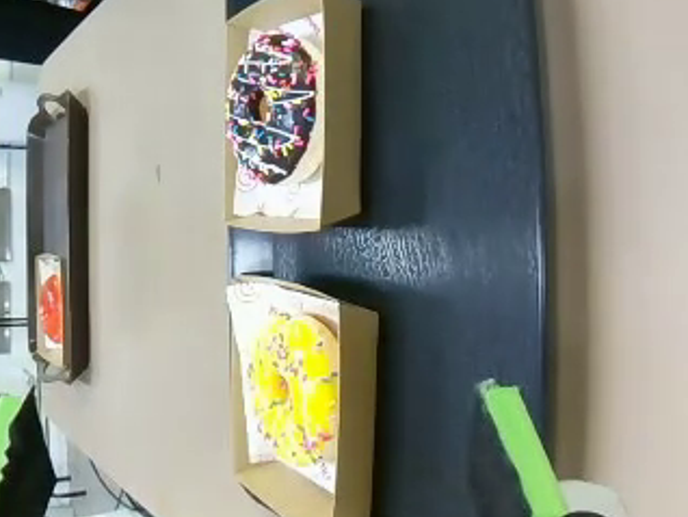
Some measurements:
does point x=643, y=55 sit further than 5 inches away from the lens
Yes
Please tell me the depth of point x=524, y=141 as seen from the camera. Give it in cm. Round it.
35 centimeters
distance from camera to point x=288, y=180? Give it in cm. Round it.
46 centimeters
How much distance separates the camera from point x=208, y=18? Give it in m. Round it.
0.64 meters
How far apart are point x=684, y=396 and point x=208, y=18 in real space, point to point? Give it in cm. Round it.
50 centimeters
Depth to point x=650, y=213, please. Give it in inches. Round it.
12 inches
